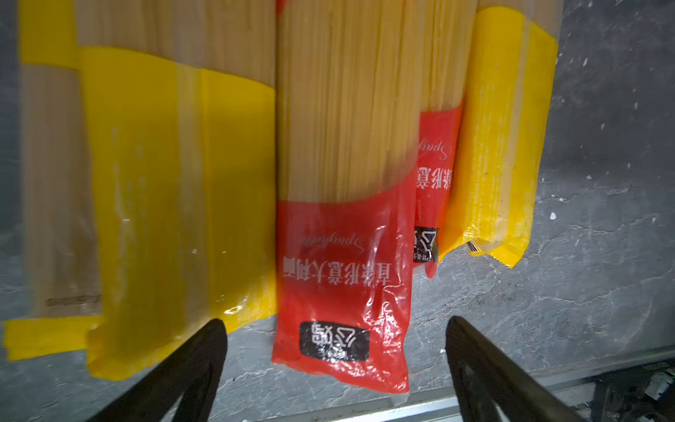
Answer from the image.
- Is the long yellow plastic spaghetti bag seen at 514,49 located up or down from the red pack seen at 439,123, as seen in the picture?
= up
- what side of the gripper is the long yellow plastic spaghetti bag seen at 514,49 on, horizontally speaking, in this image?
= right
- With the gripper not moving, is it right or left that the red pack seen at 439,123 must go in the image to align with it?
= left
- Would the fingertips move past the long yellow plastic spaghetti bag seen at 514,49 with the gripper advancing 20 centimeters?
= Yes
